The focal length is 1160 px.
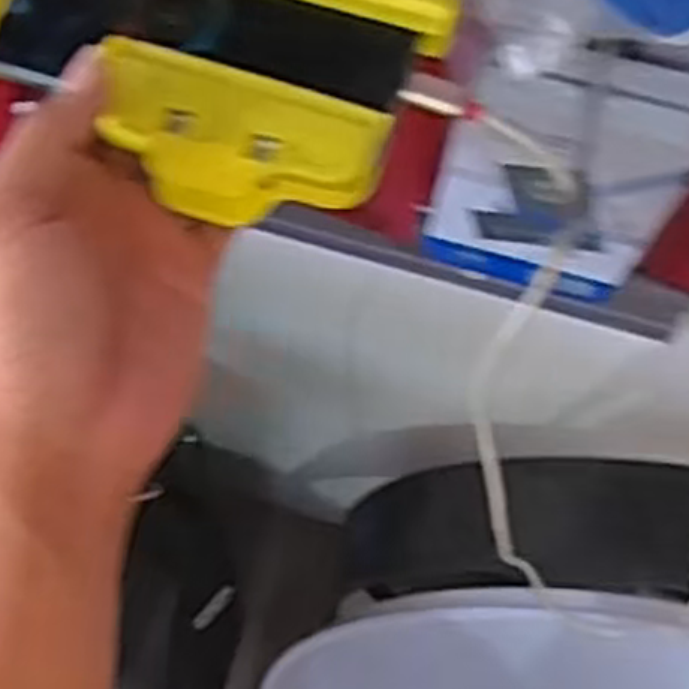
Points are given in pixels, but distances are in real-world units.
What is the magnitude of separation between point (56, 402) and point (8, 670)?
7.9 centimetres

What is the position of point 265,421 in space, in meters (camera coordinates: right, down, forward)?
(-0.074, 0.072, 1.071)

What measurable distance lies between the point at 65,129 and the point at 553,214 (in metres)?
0.229

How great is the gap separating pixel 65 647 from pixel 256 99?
0.184 meters

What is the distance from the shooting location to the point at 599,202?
1.562 feet

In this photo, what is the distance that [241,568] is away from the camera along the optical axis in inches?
51.96

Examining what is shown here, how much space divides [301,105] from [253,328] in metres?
0.554

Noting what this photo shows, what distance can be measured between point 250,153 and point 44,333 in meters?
0.092

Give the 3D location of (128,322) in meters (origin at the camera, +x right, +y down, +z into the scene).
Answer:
(-0.069, -0.007, 0.366)

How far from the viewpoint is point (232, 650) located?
4.286ft

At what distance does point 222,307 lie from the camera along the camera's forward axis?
3.043ft

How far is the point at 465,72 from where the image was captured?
1.349ft

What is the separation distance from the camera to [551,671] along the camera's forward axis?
104.3cm

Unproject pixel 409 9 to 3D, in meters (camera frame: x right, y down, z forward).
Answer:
(0.021, -0.111, 0.394)

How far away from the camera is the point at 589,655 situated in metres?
1.027

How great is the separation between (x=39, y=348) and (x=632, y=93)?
0.766ft

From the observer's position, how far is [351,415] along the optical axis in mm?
1018

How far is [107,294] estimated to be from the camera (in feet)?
1.172
